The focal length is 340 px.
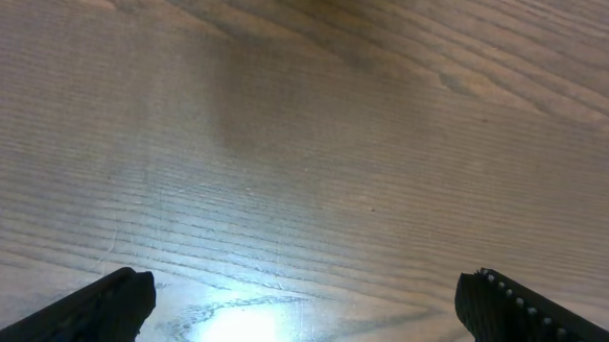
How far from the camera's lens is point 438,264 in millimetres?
281

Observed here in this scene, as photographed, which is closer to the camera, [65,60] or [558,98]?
[65,60]

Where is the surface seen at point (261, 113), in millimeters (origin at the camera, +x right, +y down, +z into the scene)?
(-31, -42, 247)

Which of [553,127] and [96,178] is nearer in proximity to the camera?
[96,178]

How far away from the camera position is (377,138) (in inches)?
10.39

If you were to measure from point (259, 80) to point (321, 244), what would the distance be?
0.431 ft

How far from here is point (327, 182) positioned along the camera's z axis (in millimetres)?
259

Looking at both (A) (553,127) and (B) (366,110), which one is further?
(A) (553,127)

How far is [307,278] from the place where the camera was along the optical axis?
0.262m

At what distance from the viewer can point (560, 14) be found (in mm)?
284

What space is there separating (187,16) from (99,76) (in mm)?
72

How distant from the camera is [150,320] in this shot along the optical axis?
0.801 feet

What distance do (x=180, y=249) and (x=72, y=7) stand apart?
0.177 m

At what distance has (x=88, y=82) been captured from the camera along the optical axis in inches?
8.89

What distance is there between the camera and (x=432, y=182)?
0.275 meters

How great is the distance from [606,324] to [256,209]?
348mm

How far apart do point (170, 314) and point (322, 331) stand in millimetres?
115

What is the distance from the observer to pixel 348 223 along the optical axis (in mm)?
265

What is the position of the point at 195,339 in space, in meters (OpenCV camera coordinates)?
(-0.080, 0.125, 0.251)

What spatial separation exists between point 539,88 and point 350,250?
0.214m

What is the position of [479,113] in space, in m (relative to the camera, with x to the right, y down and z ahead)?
(0.145, -0.048, 0.278)
